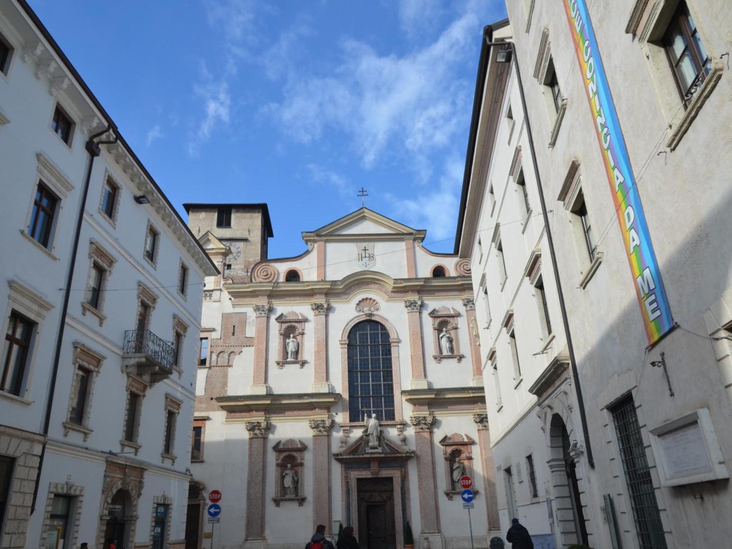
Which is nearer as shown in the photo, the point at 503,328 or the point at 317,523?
the point at 503,328

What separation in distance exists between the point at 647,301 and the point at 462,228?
52.8 ft

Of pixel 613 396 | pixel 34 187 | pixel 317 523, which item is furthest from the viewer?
pixel 317 523

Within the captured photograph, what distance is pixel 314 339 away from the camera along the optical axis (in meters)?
31.7

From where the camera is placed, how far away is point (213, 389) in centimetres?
3071

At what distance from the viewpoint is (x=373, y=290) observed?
32.7 m

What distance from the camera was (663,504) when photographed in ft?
25.7

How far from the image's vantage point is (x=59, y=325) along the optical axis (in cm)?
1422

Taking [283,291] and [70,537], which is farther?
[283,291]

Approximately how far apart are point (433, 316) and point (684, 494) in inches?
989

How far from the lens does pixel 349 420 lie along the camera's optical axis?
30.1 meters

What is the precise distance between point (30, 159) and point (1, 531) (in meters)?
7.81

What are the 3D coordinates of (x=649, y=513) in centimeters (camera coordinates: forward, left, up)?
(869, -413, -349)

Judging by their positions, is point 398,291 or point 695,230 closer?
point 695,230

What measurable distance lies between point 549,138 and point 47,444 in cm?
1277

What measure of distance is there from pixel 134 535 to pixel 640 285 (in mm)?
15639

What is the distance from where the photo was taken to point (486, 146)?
18.9 m

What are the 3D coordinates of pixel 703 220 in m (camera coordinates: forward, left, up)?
(6.32, -3.57, 0.58)

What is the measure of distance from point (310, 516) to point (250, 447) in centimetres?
441

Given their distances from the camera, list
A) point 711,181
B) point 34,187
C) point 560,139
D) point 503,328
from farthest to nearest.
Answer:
1. point 503,328
2. point 34,187
3. point 560,139
4. point 711,181

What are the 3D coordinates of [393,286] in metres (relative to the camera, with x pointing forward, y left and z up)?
(32.44, -1.49, -0.66)

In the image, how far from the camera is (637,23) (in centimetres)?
740

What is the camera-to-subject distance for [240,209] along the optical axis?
37589 millimetres
